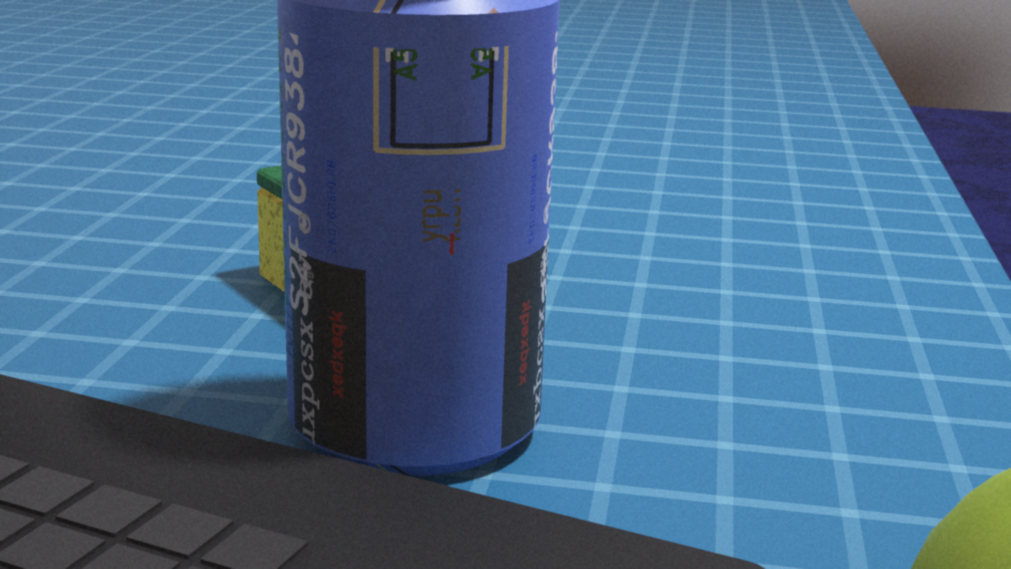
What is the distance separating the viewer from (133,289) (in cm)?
46.0

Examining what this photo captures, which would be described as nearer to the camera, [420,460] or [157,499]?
[157,499]

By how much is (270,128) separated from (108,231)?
0.18m

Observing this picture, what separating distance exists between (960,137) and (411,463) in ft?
13.56

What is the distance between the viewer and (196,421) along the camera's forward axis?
1.203ft

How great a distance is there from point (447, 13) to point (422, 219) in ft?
0.16

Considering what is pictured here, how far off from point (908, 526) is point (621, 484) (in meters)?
0.07

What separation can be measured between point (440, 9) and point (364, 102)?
1.07 inches

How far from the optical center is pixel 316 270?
32.5 centimetres

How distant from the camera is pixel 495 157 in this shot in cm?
31.3

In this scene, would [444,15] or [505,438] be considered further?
[505,438]

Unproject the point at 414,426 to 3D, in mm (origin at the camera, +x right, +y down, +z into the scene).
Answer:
(-22, 35, 330)

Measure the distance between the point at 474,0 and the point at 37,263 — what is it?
0.817 feet

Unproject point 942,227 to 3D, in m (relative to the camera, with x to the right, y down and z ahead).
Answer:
(0.182, -0.024, 0.559)

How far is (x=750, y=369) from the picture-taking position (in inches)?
16.24

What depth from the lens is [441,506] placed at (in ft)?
0.99

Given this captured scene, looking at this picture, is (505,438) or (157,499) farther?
(505,438)

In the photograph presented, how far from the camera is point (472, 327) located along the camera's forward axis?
325mm

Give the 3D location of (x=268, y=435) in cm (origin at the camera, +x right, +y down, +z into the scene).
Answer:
(-6.3, 4.1, 36.0)

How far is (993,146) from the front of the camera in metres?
4.07

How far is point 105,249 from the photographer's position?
19.61 inches
